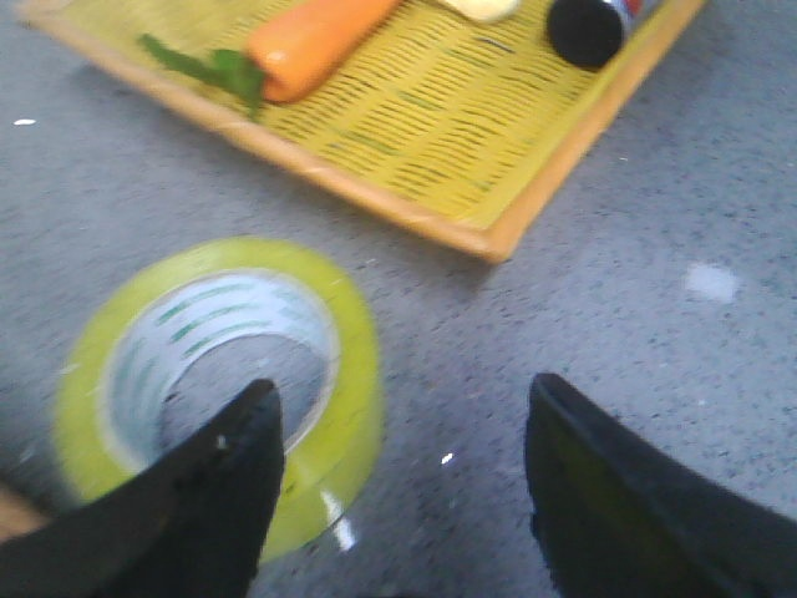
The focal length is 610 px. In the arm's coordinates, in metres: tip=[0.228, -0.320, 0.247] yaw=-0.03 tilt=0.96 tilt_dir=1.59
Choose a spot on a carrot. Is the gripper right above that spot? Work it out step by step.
Carrot: at (300, 46)
Spot straight below the gripper: (404, 565)
Gap right in the picture ≈ -0.057 m
Gap up in the picture ≈ 0.240 m
Picture right, in the arm's axes = (cos(yaw), sin(yaw)) = (cos(-0.03), sin(-0.03)) = (1.000, -0.030)
Picture up, in the arm's axes = (-sin(yaw), cos(yaw)) = (0.030, 1.000)
Move = gap right * picture right + gap up * picture up = -0.057 * (1.000, -0.030) + 0.240 * (0.030, 1.000) = (-0.050, 0.242) m
New position = tip + move = (0.228, -0.320) + (-0.050, 0.242) = (0.178, -0.078) m
Distance to move = sqrt((-0.050)^2 + 0.242^2) = 0.247 m
Lined up (within 0.02 m)? 0.247 >= 0.02, so no
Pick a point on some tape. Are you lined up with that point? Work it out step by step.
Tape: at (222, 292)
Spot straight below the gripper: (404, 565)
Gap right in the picture ≈ -0.074 m
Gap up in the picture ≈ 0.093 m
Picture right, in the arm's axes = (cos(yaw), sin(yaw)) = (cos(-0.03), sin(-0.03)) = (1.000, -0.030)
Picture up, in the arm's axes = (-sin(yaw), cos(yaw)) = (0.030, 1.000)
Move = gap right * picture right + gap up * picture up = -0.074 * (1.000, -0.030) + 0.093 * (0.030, 1.000) = (-0.071, 0.095) m
New position = tip + move = (0.228, -0.320) + (-0.071, 0.095) = (0.157, -0.225) m
Distance to move = sqrt((-0.071)^2 + 0.095^2) = 0.119 m
Lined up (within 0.02 m)? 0.119 >= 0.02, so no
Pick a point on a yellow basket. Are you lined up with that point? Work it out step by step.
Yellow basket: at (450, 130)
Spot straight below the gripper: (404, 565)
Gap right in the picture ≈ 0.022 m
Gap up in the picture ≈ 0.216 m
Picture right, in the arm's axes = (cos(yaw), sin(yaw)) = (cos(-0.03), sin(-0.03)) = (1.000, -0.030)
Picture up, in the arm's axes = (-sin(yaw), cos(yaw)) = (0.030, 1.000)
Move = gap right * picture right + gap up * picture up = 0.022 * (1.000, -0.030) + 0.216 * (0.030, 1.000) = (0.028, 0.215) m
New position = tip + move = (0.228, -0.320) + (0.028, 0.215) = (0.256, -0.105) m
Distance to move = sqrt(0.028^2 + 0.215^2) = 0.217 m
Lined up (within 0.02 m)? 0.217 >= 0.02, so no
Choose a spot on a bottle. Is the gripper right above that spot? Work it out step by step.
Bottle: at (588, 30)
Spot straight below the gripper: (404, 565)
Gap right in the picture ≈ 0.097 m
Gap up in the picture ≈ 0.264 m
Picture right, in the arm's axes = (cos(yaw), sin(yaw)) = (cos(-0.03), sin(-0.03)) = (1.000, -0.030)
Picture up, in the arm's axes = (-sin(yaw), cos(yaw)) = (0.030, 1.000)
Move = gap right * picture right + gap up * picture up = 0.097 * (1.000, -0.030) + 0.264 * (0.030, 1.000) = (0.105, 0.261) m
New position = tip + move = (0.228, -0.320) + (0.105, 0.261) = (0.333, -0.059) m
Distance to move = sqrt(0.105^2 + 0.261^2) = 0.281 m
Lined up (within 0.02 m)? 0.281 >= 0.02, so no
